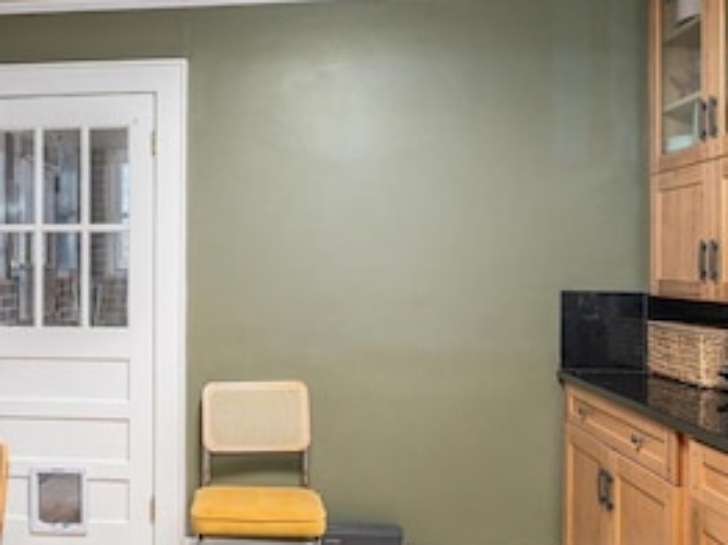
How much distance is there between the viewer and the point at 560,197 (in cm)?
345

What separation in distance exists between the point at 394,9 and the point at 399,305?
123cm

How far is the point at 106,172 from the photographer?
10.6 ft

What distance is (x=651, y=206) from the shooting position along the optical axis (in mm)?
3428

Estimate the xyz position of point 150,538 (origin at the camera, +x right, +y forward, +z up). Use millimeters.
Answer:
(-927, 3277, -1147)

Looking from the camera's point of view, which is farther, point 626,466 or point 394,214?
point 394,214

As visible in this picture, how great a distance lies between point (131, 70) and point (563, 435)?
2.34m

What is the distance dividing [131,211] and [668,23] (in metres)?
2.19

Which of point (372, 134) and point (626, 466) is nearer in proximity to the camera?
point (626, 466)

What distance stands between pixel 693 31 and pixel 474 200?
0.94 m

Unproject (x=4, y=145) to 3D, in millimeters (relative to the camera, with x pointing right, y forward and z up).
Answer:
(-1591, 3202, 568)

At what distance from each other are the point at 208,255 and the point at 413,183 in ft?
2.97

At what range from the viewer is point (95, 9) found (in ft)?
10.6

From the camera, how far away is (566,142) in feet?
11.3

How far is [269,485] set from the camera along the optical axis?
3.31 metres

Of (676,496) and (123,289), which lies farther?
(123,289)

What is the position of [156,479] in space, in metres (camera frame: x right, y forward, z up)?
(-0.90, 3.27, -0.89)

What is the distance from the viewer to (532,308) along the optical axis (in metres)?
3.45

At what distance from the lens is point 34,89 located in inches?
126

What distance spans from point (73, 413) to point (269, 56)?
69.2 inches

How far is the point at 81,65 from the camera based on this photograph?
10.5 feet
